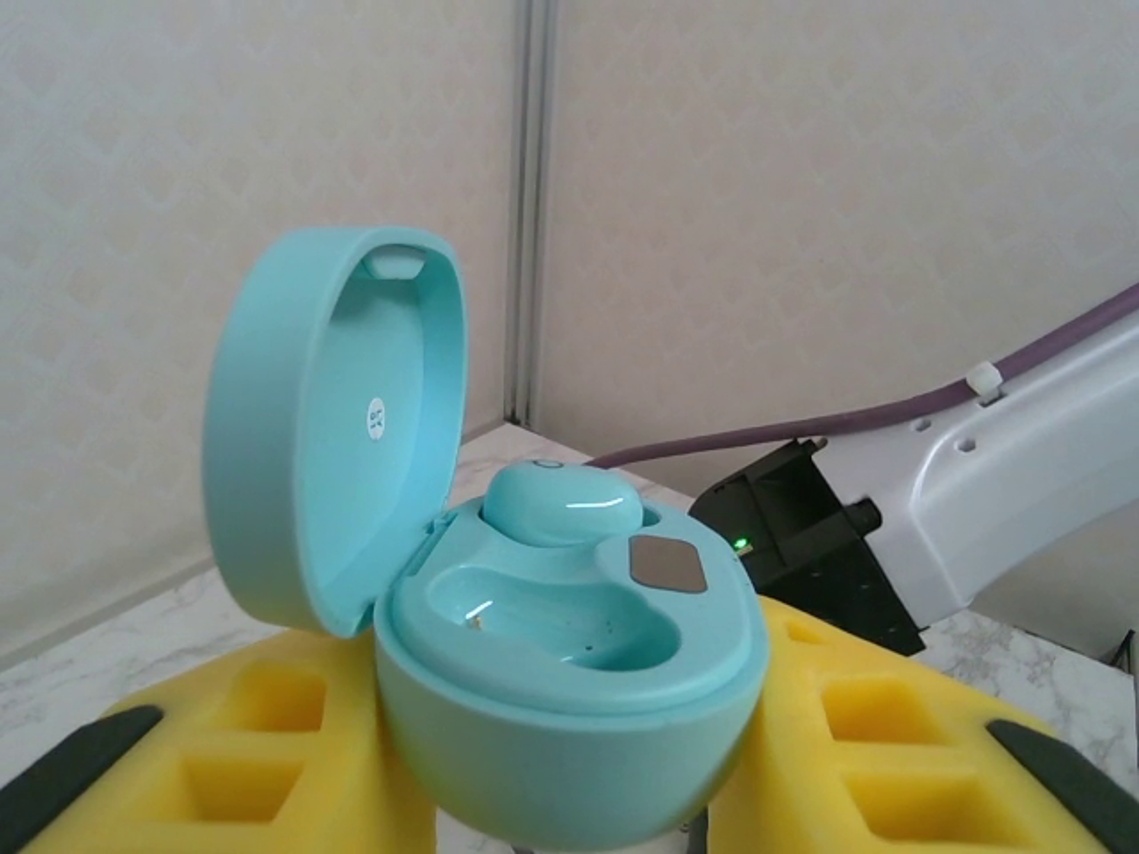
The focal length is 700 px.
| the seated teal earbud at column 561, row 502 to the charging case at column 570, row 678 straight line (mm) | 32 |
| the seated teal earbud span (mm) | 21 |
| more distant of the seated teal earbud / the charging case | seated teal earbud |
